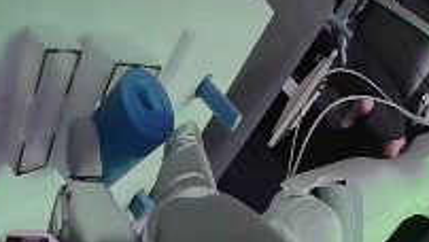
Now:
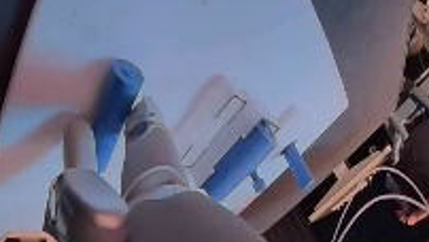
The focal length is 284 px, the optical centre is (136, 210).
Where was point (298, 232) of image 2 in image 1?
[261, 160]
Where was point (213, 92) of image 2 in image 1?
[26, 61]
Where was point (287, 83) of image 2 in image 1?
[164, 5]
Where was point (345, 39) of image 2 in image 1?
out of view
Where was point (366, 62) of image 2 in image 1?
out of view
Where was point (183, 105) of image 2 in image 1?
out of view
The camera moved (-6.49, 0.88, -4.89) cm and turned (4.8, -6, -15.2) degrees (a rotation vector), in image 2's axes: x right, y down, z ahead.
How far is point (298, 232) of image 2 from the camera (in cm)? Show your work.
In image 1: (261, 160)
Lens distortion: too large to triangulate
Depth by eye ≈ 198.9 cm
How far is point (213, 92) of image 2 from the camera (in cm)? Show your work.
In image 1: (26, 61)
Lens distortion: too large to triangulate
Depth by eye ≈ 15.8 cm
